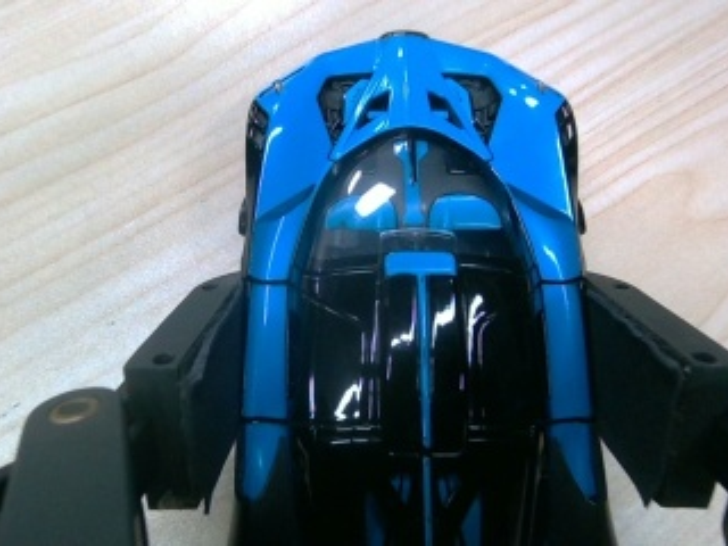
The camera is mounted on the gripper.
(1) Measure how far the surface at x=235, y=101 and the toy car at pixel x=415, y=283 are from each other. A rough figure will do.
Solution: Roughly 3 inches.
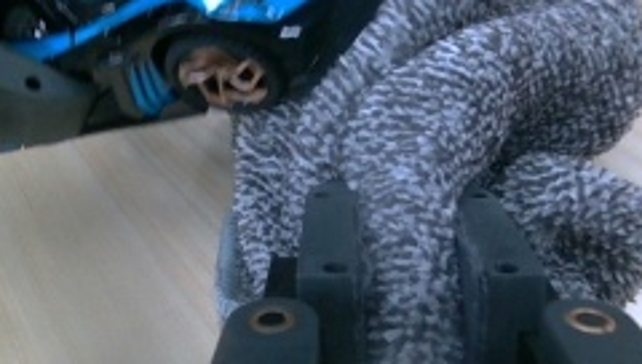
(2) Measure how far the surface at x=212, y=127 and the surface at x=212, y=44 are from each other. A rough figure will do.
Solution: Roughly 4 inches.
